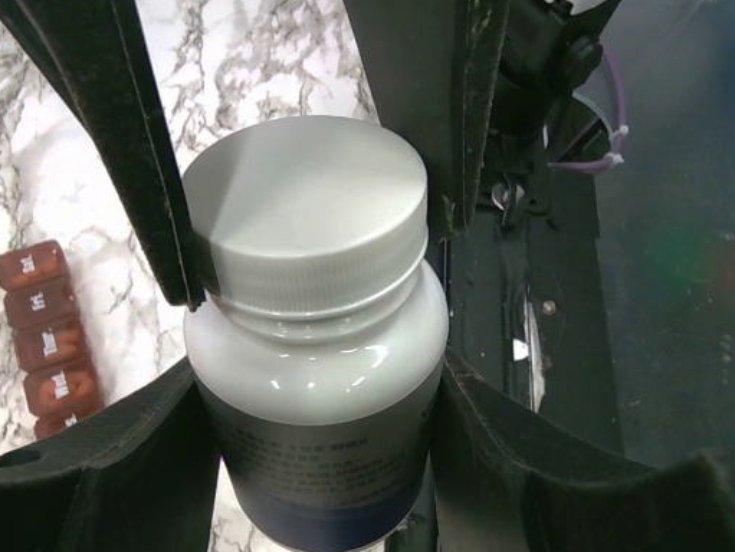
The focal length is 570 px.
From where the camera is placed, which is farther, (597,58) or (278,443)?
(597,58)

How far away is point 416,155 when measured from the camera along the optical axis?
0.092 metres

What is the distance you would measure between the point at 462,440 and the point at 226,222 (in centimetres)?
5.4

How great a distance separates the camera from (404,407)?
0.098 metres

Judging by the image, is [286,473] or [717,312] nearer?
[286,473]

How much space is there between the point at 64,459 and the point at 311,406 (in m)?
0.036

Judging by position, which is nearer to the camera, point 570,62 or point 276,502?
point 276,502

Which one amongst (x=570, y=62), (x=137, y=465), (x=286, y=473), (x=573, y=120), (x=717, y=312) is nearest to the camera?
(x=137, y=465)

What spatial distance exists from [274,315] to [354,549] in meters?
0.074

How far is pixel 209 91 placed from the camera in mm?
473

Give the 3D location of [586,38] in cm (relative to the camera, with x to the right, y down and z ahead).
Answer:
(14.7, -16.1, 38.4)

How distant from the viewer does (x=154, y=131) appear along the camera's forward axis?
0.064 m

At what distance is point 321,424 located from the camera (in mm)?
92

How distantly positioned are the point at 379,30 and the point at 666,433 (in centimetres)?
39.9

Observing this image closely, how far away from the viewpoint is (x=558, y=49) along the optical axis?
1.252ft

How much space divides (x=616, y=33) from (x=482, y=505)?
634 mm

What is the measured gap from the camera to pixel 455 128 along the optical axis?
0.081 meters

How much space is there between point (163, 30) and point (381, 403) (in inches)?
19.89

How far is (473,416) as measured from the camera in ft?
0.310

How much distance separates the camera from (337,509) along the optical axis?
0.364 ft

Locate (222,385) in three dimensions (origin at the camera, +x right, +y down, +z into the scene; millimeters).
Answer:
(-24, 18, 94)

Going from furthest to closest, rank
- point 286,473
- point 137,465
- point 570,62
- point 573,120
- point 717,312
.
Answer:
point 573,120, point 717,312, point 570,62, point 286,473, point 137,465

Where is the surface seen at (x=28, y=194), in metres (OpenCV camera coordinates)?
(-0.247, -0.059, 0.401)
